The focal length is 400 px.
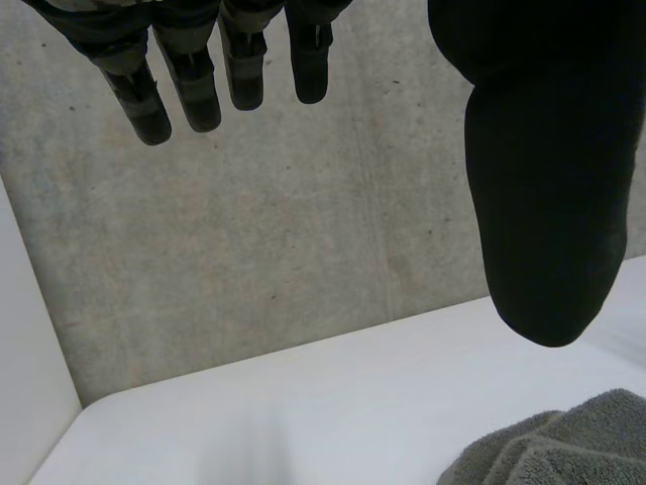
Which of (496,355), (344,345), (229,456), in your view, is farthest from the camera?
(344,345)

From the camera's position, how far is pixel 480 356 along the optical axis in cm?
60.4

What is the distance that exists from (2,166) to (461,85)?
29.95 inches

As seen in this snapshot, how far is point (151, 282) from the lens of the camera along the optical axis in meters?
0.666

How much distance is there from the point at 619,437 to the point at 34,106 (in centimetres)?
81.8

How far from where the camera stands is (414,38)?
0.672 m

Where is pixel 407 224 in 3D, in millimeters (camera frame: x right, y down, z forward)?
(153, -39, 728)

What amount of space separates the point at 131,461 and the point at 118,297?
0.262 meters

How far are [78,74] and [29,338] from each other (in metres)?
0.403

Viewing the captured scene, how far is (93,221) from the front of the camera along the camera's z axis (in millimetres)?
634

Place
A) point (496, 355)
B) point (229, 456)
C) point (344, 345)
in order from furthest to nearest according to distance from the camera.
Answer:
1. point (344, 345)
2. point (496, 355)
3. point (229, 456)

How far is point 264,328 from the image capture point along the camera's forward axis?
71.3 centimetres

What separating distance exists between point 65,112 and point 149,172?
0.487 feet

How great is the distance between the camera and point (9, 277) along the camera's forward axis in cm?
56.9

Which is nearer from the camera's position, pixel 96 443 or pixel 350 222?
pixel 96 443

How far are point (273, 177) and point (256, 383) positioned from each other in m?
0.339

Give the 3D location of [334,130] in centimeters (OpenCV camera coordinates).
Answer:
(1.8, -19.6, 67.6)

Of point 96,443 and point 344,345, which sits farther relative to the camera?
point 344,345

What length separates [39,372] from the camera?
22.94 inches

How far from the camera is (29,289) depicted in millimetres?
609

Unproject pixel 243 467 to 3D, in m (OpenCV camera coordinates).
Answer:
(-0.096, 0.267, 0.474)

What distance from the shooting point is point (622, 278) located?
2.484 ft

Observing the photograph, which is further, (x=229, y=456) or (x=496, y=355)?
(x=496, y=355)
